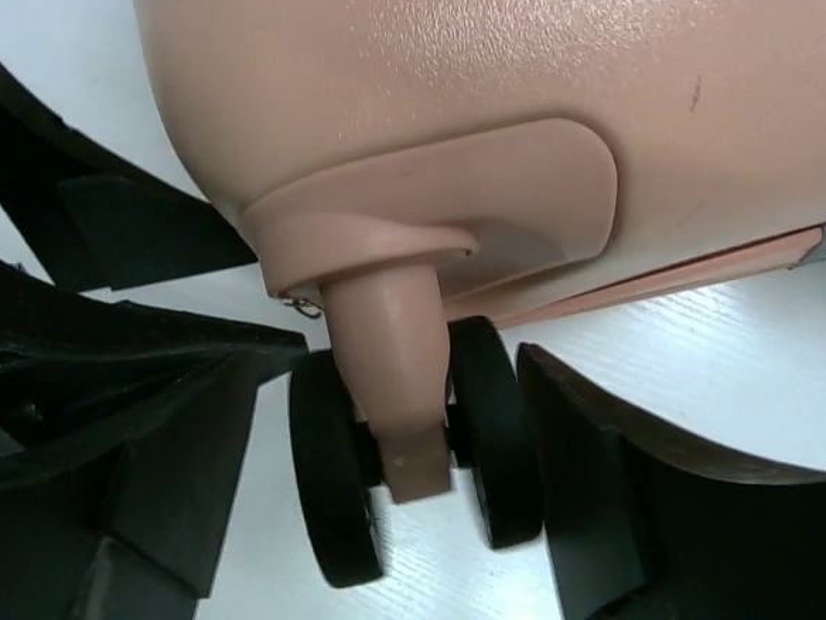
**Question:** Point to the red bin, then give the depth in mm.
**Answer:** not in frame

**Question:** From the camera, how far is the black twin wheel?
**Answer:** ~110 millimetres

